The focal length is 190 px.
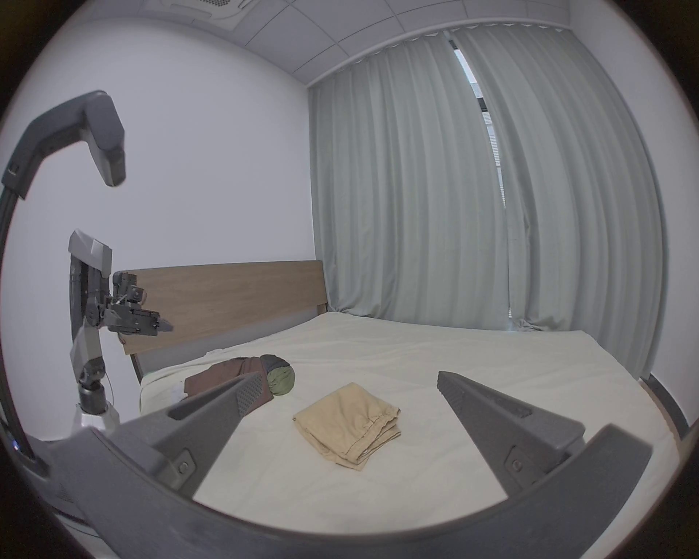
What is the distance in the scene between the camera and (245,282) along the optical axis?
1111 millimetres

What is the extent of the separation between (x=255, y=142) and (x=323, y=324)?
58.74 inches

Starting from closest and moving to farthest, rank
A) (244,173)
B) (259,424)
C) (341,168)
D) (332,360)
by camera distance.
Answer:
(259,424)
(332,360)
(244,173)
(341,168)

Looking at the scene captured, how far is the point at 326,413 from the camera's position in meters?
0.464

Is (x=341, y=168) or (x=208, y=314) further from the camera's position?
(x=341, y=168)

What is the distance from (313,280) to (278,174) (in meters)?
0.937

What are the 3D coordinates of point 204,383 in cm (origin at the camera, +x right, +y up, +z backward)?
(-51.5, -36.8, -52.1)

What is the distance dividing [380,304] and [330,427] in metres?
1.084

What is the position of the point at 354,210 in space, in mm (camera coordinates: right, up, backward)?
(45, 570, -1501)

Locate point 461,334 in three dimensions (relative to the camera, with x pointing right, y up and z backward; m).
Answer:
(0.686, -0.330, -1.021)

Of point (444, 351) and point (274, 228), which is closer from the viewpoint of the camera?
point (444, 351)

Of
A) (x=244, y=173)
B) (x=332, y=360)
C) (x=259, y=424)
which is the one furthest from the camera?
(x=244, y=173)

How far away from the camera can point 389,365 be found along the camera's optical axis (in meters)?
0.773

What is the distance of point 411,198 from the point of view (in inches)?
48.24

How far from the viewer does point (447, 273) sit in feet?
3.799

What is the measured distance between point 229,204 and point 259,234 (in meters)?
0.290

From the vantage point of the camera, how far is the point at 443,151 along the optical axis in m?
1.037

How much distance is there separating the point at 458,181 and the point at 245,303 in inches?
61.78

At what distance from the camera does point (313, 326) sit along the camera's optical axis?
1327mm

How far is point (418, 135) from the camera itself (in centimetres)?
110.7

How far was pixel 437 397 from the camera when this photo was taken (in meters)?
0.528

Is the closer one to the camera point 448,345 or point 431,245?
point 448,345

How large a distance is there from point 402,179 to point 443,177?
28.4 cm
